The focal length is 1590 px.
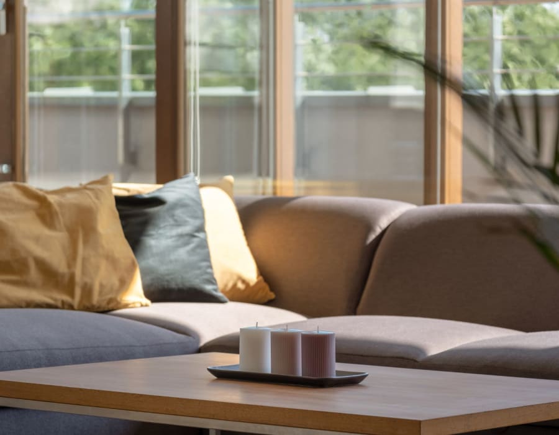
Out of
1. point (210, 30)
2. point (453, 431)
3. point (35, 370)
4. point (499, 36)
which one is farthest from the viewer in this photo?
point (210, 30)

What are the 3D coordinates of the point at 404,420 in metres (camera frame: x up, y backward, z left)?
(-0.31, -2.41, -0.19)

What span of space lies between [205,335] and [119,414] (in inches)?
73.7

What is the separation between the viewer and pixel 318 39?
22.9 feet

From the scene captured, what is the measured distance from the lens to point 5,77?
8587 mm

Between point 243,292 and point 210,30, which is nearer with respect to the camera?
point 243,292

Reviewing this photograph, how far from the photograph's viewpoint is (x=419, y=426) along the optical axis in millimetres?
2379

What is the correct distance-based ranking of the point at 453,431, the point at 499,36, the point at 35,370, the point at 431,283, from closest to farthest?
the point at 453,431
the point at 35,370
the point at 431,283
the point at 499,36

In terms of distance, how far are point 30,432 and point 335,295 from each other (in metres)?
1.82

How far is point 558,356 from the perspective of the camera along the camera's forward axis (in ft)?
12.5

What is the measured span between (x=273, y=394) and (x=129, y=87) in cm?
520

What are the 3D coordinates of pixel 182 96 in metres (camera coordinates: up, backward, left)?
(0.58, -7.67, 0.46)

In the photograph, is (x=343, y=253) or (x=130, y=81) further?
(x=130, y=81)

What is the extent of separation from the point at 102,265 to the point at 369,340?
1244mm

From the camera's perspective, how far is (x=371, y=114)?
6722 millimetres

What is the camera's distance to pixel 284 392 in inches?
116

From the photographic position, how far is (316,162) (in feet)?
23.0

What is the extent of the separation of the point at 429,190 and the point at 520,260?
57.2 inches

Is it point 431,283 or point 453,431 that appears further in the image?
point 431,283

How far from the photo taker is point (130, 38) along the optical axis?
7963mm

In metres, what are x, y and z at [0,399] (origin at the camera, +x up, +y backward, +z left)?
(-0.36, -3.17, 0.55)

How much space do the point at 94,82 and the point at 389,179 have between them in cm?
209

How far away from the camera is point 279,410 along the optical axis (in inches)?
103
